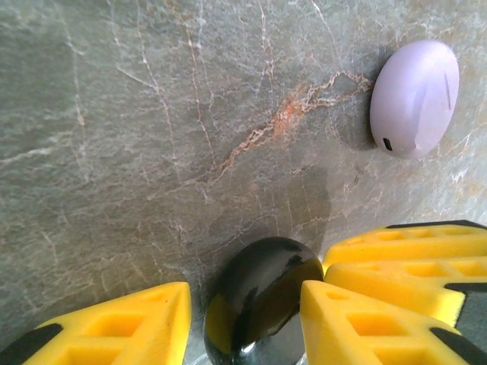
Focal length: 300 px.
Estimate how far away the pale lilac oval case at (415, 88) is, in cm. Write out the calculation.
Physical span: about 4.7 cm
Endpoints: (400, 156), (427, 40)
Span in pixels = sqrt((427 - 400)^2 + (156 - 40)^2) = 119 px
Depth = focal length * physical span / span in pixels = 300 * 4.7 / 119 = 11.8 cm
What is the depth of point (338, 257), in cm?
11.7
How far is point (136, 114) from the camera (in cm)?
7.0
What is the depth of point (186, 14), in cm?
7.1
